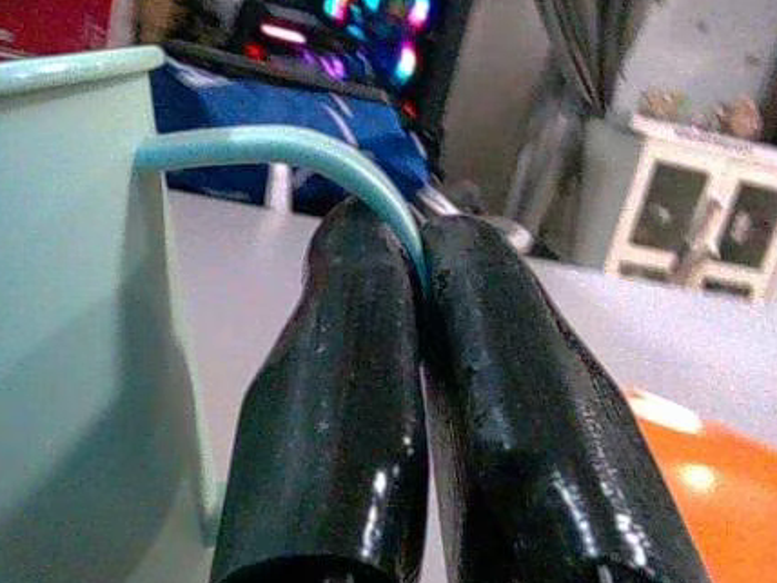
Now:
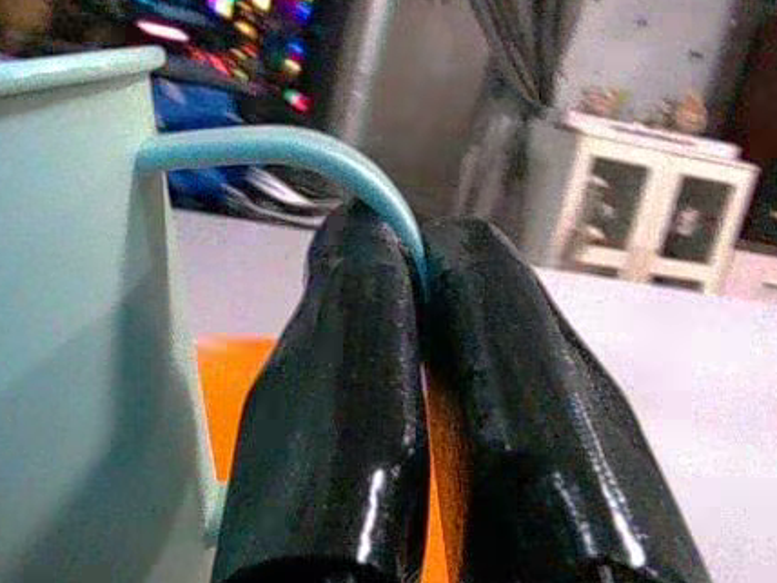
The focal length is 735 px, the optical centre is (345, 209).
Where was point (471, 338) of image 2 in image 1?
on the gripper
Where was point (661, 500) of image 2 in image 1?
on the gripper
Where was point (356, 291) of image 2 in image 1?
on the gripper
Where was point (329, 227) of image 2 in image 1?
on the gripper
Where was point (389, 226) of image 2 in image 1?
on the gripper
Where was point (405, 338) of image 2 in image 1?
on the gripper
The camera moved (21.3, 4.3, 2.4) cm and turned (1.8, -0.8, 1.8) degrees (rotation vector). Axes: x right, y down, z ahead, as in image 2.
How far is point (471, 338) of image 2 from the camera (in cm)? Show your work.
In image 1: it moves with the camera, so can't triangulate
Depth ≈ 6.7 cm
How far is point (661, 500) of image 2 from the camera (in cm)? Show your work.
In image 1: it moves with the camera, so can't triangulate
Depth ≈ 6.3 cm
